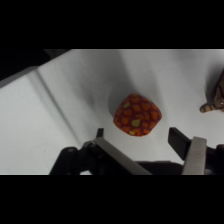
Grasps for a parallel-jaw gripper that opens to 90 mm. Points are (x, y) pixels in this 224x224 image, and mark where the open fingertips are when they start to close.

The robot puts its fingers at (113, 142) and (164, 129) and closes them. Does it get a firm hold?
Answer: No

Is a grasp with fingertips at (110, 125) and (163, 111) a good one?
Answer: Yes

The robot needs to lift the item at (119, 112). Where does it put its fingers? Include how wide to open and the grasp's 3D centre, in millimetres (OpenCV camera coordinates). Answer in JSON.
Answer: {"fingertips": [[116, 135], [157, 93]], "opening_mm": 90, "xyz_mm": [36, 3, 188]}

